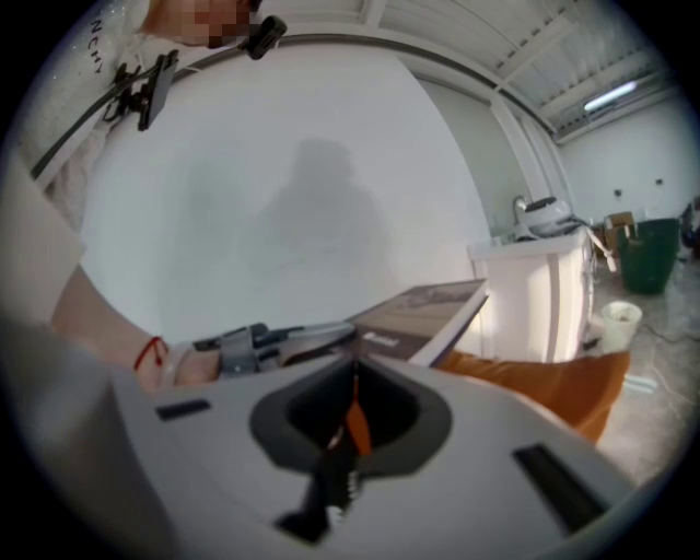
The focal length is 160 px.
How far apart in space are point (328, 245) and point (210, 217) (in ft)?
1.721

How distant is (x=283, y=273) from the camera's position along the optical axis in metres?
0.602

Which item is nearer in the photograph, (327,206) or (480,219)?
(327,206)

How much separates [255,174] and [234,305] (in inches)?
21.75

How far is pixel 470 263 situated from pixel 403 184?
1.788ft

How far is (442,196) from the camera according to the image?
74.8 centimetres

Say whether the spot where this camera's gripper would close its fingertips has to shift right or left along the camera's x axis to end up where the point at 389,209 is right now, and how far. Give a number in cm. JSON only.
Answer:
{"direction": "right", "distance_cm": 17.0}

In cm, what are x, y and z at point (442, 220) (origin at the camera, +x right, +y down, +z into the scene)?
(44.7, -26.9, 74.3)

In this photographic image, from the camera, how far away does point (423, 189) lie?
726 millimetres

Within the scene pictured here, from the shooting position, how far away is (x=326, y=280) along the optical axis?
633mm

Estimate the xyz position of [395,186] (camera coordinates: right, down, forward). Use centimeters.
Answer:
(19.6, -40.5, 69.6)

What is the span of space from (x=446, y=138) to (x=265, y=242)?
1201 mm

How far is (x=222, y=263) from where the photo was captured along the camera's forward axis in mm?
554

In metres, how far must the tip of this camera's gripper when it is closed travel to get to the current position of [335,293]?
0.536

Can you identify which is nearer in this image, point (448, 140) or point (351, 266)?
point (351, 266)

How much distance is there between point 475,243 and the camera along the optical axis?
78.8 cm

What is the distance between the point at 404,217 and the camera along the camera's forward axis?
701 mm

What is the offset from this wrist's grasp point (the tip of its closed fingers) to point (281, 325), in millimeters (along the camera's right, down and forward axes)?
(-269, 146, 487)

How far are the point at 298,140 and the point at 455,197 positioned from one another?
2.783 feet

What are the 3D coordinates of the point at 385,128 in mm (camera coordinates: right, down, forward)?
(173, -771, 695)

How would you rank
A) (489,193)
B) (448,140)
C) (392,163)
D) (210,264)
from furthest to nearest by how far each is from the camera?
(489,193), (448,140), (392,163), (210,264)

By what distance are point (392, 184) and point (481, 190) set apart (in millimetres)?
1025

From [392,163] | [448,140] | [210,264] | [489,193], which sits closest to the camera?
[210,264]

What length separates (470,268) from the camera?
776 mm

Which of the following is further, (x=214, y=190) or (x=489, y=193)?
(x=489, y=193)

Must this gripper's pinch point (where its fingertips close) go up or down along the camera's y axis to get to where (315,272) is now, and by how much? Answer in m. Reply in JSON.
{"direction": "up", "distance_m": 0.058}

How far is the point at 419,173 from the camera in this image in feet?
2.377
